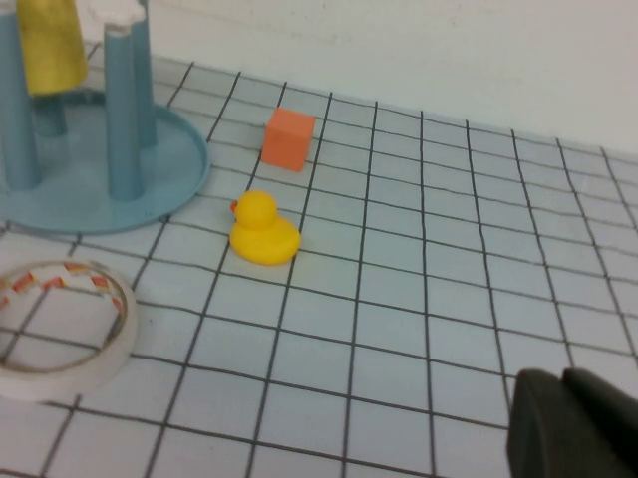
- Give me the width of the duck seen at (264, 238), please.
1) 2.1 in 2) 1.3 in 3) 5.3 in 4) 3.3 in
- 1
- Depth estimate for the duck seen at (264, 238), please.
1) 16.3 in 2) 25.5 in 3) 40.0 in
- 1
